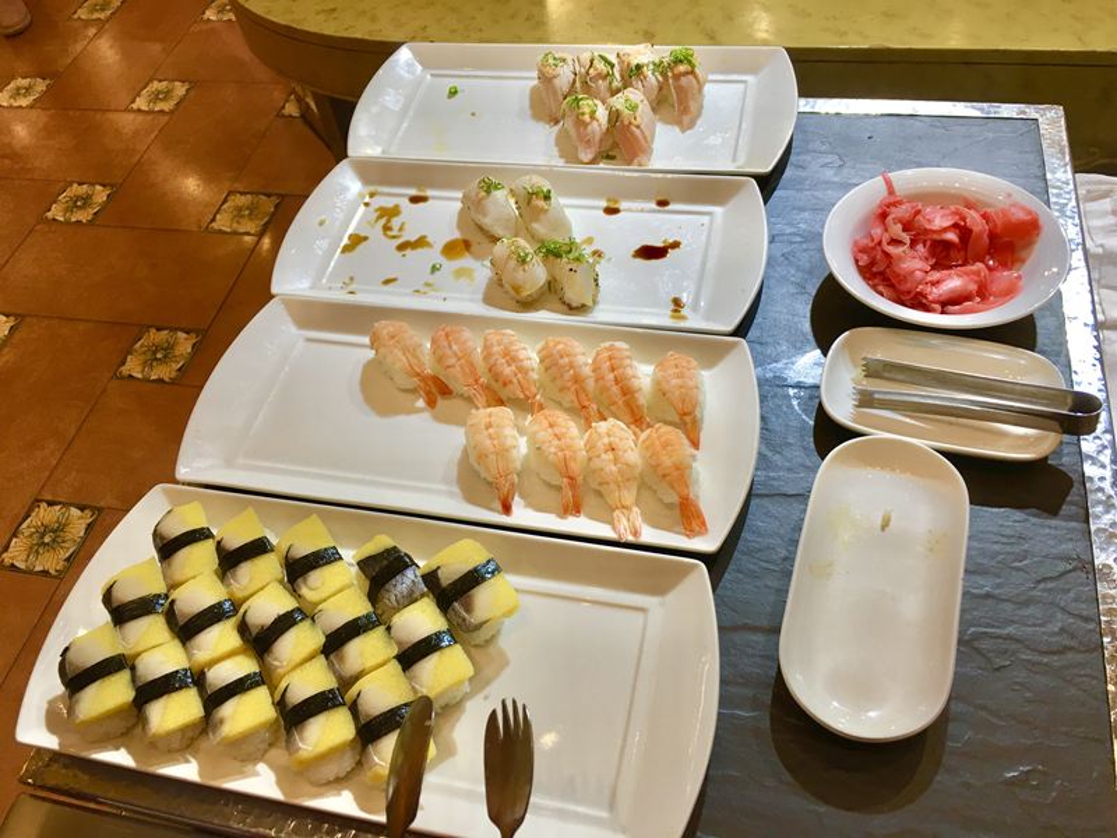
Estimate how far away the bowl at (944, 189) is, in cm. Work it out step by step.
Endpoints: (822, 248), (1069, 248)
Real size ≈ 19.0 cm
Size in the image = 1069 − 822 = 247 px
Focal length ≈ 940 px
Depth = focal length × real size ÷ size in the image = 940 × 19.0 ÷ 247 = 72.3 cm
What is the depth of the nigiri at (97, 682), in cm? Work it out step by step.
Endpoints: (85, 631), (109, 740)
Real size ≈ 6.7 cm
Size in the image = √((109 − 85)² + (740 − 631)²) = 112 px
Depth = focal length × real size ÷ size in the image = 940 × 6.7 ÷ 112 = 56.2 cm
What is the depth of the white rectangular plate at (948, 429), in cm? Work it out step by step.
Endpoints: (819, 394), (1063, 437)
Real size ≈ 17.3 cm
Size in the image = √((1063 − 819)² + (437 − 394)²) = 248 px
Depth = focal length × real size ÷ size in the image = 940 × 17.3 ÷ 248 = 65.6 cm
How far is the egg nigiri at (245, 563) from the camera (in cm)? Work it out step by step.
Endpoints: (225, 523), (263, 588)
Real size ≈ 4.7 cm
Size in the image = √((263 − 225)² + (588 − 523)²) = 75 px
Depth = focal length × real size ÷ size in the image = 940 × 4.7 ÷ 75 = 58.9 cm
